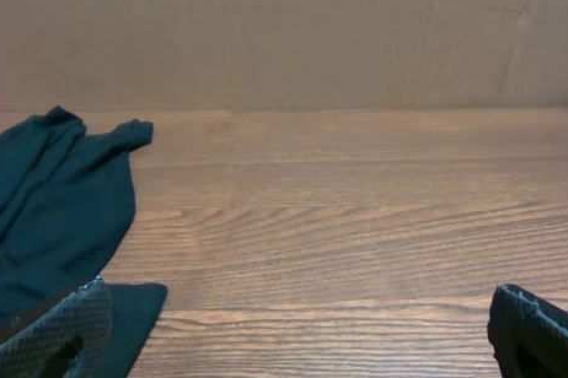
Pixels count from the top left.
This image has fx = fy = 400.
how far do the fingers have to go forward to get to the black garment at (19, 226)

22.1 cm

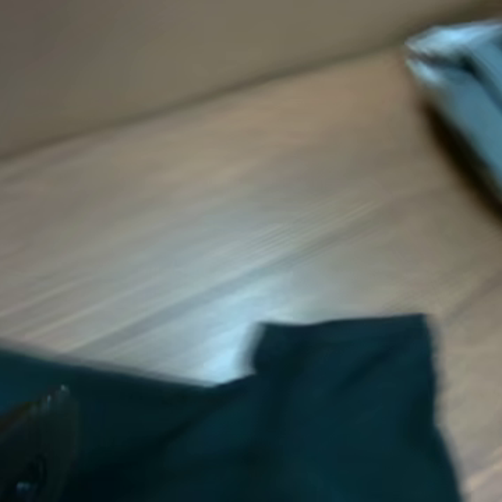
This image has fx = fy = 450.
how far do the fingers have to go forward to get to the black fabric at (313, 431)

16.5 cm

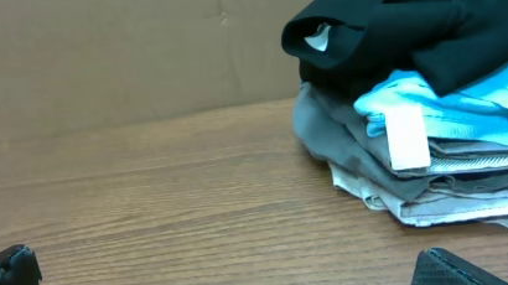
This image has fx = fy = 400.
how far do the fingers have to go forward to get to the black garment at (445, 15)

25.0 cm

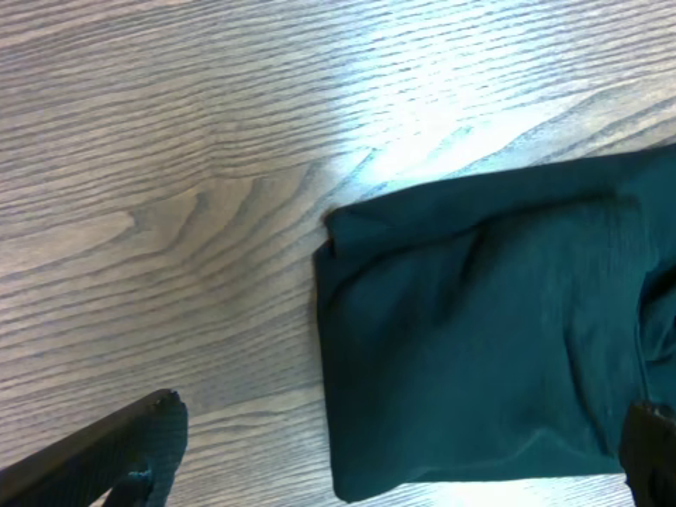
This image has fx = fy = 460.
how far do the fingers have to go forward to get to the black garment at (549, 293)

12.1 cm

